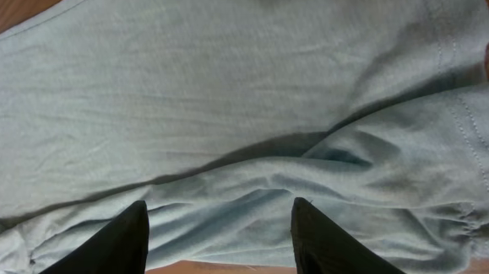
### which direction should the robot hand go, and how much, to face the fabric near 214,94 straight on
Left 0.004 m; up 0.004 m.

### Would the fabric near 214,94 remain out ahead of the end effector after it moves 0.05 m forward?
Yes.

